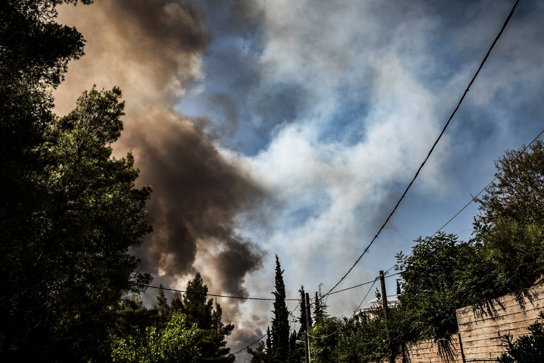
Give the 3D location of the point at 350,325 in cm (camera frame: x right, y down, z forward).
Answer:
(621, 1133, 2347)

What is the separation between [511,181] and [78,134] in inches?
1170

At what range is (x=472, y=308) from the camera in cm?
932

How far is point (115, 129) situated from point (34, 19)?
26.2ft

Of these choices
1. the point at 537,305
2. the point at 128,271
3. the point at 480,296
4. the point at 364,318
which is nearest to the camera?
the point at 537,305

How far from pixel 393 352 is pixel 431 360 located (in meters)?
3.09

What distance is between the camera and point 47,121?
432 inches

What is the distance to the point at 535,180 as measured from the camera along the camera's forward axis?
21938mm

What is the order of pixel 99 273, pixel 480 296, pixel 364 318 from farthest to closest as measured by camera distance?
pixel 364 318, pixel 99 273, pixel 480 296

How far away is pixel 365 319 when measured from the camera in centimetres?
2022

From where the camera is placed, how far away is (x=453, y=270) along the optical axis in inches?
500

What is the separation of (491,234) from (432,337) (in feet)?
16.8

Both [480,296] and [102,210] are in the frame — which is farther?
[102,210]

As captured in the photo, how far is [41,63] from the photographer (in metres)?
9.70

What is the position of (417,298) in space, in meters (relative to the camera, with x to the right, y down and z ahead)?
(6.58, 5.29, 13.42)

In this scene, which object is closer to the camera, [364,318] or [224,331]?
[364,318]

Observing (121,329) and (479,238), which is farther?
(121,329)

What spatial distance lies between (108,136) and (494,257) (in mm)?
18368

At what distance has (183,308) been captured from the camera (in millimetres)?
43281

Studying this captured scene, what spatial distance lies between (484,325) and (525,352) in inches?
181

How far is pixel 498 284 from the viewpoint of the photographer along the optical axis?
855cm

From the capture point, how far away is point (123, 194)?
53.4 feet

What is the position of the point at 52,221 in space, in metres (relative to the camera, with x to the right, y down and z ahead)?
(-9.25, 1.69, 12.55)
